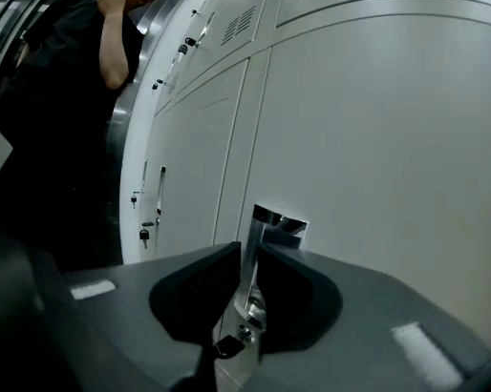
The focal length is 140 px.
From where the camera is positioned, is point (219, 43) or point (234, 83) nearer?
point (234, 83)

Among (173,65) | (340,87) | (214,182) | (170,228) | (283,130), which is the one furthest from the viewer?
(173,65)

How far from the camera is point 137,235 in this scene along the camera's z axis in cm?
55.4

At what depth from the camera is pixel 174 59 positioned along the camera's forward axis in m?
0.392

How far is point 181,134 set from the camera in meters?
0.211

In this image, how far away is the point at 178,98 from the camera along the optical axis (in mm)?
251

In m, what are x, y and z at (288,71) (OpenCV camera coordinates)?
(0.029, -0.086, 0.076)

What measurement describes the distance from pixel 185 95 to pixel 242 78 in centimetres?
17.7

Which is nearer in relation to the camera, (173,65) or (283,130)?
(283,130)

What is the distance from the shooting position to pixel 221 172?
5.01 inches

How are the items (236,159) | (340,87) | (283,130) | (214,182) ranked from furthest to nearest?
(214,182) > (236,159) > (283,130) > (340,87)

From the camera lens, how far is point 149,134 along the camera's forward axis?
0.483 meters

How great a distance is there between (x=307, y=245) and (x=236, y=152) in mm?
85

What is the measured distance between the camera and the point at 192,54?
0.239 meters

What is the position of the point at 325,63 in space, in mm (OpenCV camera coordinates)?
(48, -78, 57)

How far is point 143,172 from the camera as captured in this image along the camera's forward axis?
18.69 inches

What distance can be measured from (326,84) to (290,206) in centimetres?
7.5

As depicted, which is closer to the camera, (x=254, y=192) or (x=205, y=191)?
(x=254, y=192)

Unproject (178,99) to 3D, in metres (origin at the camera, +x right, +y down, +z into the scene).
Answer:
(-0.145, -0.200, 0.251)

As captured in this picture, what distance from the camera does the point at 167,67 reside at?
439 millimetres

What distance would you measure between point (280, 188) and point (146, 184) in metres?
0.489

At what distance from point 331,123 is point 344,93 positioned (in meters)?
0.019

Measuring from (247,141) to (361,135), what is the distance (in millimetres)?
76
